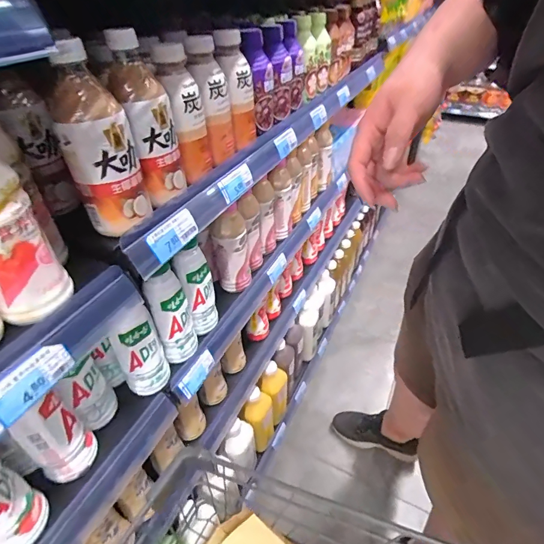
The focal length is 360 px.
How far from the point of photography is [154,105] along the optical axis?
1.277ft

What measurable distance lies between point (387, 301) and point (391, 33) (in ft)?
3.594

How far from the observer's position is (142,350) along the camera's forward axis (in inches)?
19.84

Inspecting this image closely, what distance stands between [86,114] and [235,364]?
0.644m

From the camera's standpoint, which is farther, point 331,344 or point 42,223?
point 331,344

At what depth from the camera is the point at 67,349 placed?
0.350m

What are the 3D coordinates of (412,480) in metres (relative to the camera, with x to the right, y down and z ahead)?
(0.446, 0.664, 1.149)

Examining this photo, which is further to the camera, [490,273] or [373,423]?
[373,423]

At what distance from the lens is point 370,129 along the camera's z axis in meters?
0.367

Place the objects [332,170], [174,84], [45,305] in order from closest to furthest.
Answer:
[45,305], [174,84], [332,170]

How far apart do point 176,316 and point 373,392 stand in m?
1.108

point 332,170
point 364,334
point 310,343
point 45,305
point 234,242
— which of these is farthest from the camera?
point 364,334

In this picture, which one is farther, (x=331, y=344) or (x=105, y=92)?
(x=331, y=344)

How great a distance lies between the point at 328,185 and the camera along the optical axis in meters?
1.053

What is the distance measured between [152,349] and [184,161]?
0.870 ft

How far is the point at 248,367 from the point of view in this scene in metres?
0.889

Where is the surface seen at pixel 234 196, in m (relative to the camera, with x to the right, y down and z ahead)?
(-0.057, -0.115, 0.548)

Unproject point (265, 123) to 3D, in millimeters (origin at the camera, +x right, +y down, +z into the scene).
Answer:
(-11, -256, 622)

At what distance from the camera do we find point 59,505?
1.470ft

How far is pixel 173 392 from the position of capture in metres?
0.581

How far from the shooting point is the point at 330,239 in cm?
130.7

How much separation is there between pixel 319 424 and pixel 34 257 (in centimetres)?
120.0

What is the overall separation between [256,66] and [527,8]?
0.351m
